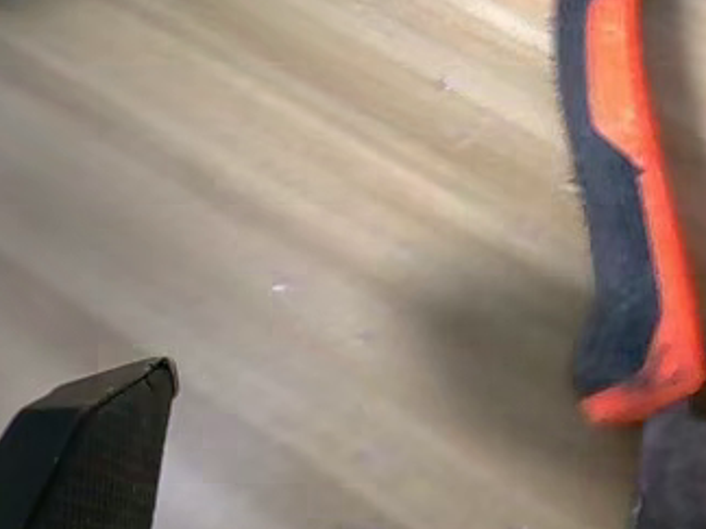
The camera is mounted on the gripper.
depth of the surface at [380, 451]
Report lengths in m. Approximately 0.142 meters
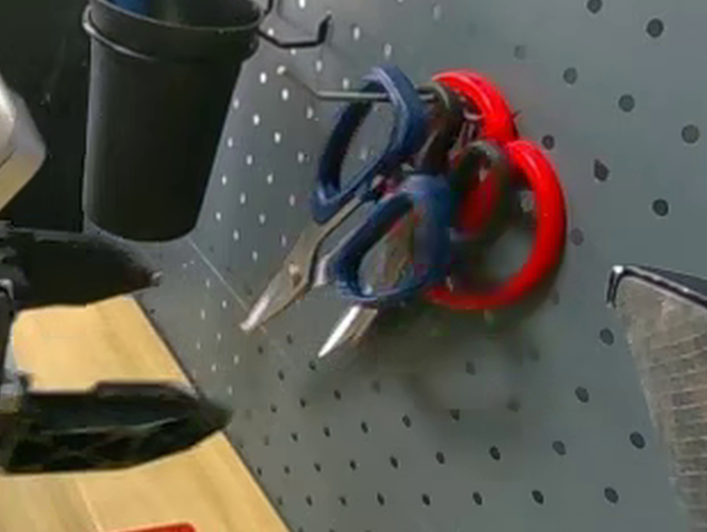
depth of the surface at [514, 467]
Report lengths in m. Approximately 0.349 meters
